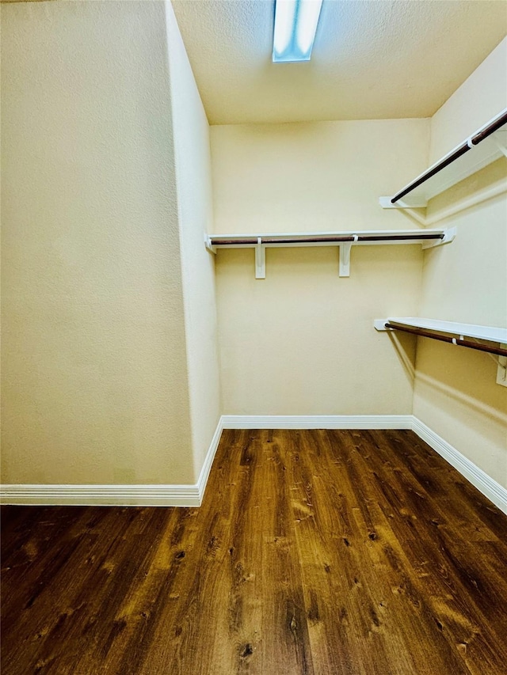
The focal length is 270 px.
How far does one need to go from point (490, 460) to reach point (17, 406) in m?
2.48

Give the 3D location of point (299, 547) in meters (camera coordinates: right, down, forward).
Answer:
(0.20, 0.91, 1.17)

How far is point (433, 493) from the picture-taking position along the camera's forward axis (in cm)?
147

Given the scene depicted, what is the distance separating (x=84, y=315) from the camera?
1.32 m

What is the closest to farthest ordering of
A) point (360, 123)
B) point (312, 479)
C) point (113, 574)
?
point (113, 574) < point (312, 479) < point (360, 123)

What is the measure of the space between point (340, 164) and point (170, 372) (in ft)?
6.14

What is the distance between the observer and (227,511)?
1379mm

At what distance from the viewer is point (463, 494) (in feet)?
4.82

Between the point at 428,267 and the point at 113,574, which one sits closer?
the point at 113,574

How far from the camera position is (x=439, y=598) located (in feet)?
3.16

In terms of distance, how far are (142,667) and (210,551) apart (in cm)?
39

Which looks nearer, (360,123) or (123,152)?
(123,152)

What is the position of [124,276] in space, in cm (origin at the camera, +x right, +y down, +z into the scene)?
(-61, -29, 129)

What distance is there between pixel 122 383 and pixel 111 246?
664mm

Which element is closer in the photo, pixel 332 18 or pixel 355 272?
pixel 332 18

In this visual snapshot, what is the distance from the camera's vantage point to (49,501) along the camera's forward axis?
1.45 meters

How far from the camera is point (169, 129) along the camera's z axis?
46.9 inches

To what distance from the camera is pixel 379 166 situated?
1955mm

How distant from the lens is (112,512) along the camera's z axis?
4.60 feet

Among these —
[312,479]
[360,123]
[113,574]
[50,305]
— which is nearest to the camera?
[113,574]

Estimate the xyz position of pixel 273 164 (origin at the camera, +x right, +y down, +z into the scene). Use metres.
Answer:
(0.15, -1.27, 1.98)

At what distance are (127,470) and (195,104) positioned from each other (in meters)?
2.07

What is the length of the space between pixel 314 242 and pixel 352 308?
0.59 meters
